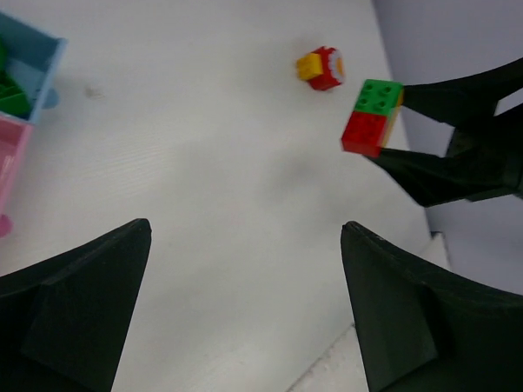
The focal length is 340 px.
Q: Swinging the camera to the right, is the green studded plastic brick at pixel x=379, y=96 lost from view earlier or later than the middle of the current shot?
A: later
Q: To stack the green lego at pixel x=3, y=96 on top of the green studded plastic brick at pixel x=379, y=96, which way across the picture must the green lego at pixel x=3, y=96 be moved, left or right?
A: right
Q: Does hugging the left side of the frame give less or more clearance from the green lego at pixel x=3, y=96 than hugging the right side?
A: less
